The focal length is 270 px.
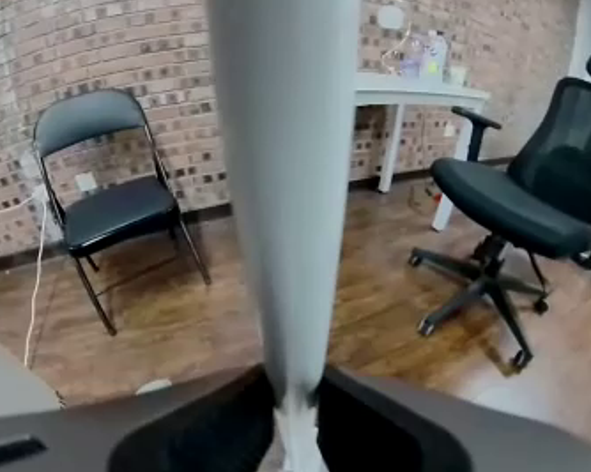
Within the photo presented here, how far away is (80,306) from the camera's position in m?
0.97

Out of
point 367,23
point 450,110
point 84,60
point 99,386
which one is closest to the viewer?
point 99,386

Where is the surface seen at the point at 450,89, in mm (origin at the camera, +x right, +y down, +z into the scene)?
(623, -591, 896)

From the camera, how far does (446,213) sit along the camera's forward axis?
4.363 feet

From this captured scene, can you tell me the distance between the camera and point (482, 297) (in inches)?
39.16

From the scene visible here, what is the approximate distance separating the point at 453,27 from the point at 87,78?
6.895 feet

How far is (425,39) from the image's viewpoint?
2.973ft

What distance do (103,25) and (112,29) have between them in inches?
1.68

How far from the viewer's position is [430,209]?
61.99 inches

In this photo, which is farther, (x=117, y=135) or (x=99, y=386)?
(x=117, y=135)

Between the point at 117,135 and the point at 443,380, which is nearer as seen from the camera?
the point at 443,380

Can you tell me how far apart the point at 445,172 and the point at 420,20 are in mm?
1198

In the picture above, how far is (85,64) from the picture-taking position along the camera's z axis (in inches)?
33.09

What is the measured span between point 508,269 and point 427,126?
3.669 feet

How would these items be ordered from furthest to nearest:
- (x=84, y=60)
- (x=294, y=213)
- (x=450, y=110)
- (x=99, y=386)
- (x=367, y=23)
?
(x=450, y=110)
(x=367, y=23)
(x=84, y=60)
(x=99, y=386)
(x=294, y=213)

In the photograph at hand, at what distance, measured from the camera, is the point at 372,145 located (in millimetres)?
1625

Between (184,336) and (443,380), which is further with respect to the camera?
(184,336)

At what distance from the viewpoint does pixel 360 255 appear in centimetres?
124.6

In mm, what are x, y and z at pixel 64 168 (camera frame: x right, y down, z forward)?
(-1120, -321, 1032)

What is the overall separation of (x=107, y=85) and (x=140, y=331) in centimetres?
105.0

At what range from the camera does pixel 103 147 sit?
1.06 metres

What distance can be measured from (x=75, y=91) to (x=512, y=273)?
2225 millimetres

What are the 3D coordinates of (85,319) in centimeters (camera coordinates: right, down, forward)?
(-87.7, 35.1, 92.3)
